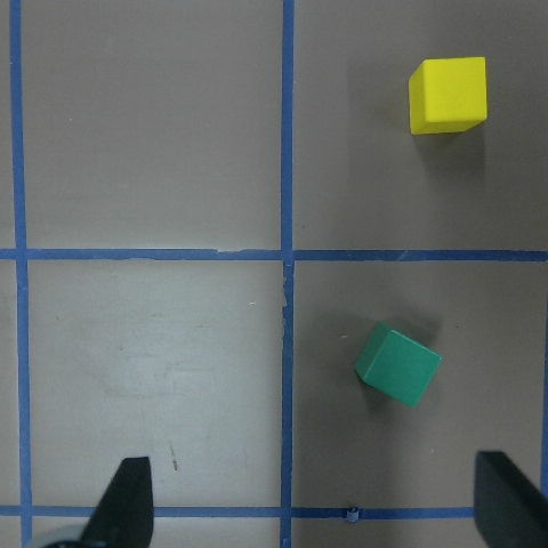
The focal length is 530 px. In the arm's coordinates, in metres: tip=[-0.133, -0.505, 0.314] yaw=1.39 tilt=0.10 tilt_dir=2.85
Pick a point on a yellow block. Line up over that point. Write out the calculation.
Yellow block: at (448, 95)
Going straight down, the gripper lands at: (281, 334)
Offset right in the picture ≈ 0.134 m
Offset up in the picture ≈ 0.194 m
Picture right, in the arm's axes = (cos(yaw), sin(yaw)) = (cos(1.39), sin(1.39)) = (0.180, 0.984)
Picture up, in the arm's axes = (-sin(yaw), cos(yaw)) = (-0.984, 0.180)
Move = offset right × picture right + offset up × picture up = 0.134 × (0.180, 0.984) + 0.194 × (-0.984, 0.180) = (-0.167, 0.167) m
Goal = tip + move = (-0.133, -0.505) + (-0.167, 0.167) = (-0.300, -0.338) m
Distance to move = √((-0.167)² + 0.167²) = 0.236 m
Lined up before the move (within 0.02 m)? 0.236 ≥ 0.02, so no
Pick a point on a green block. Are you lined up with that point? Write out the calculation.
Green block: at (397, 363)
Going straight down, the gripper lands at: (281, 334)
Offset right in the picture ≈ 0.092 m
Offset up in the picture ≈ -0.020 m
Picture right, in the arm's axes = (cos(yaw), sin(yaw)) = (cos(1.39), sin(1.39)) = (0.180, 0.984)
Picture up, in the arm's axes = (-sin(yaw), cos(yaw)) = (-0.984, 0.180)
Move = offset right × picture right + offset up × picture up = 0.092 × (0.180, 0.984) + (-0.020) × (-0.984, 0.180) = (0.036, 0.087) m
Goal = tip + move = (-0.133, -0.505) + (0.036, 0.087) = (-0.097, -0.418) m
Distance to move = √(0.036² + 0.087²) = 0.094 m
Lined up (within 0.02 m)? 0.094 ≥ 0.02, so no
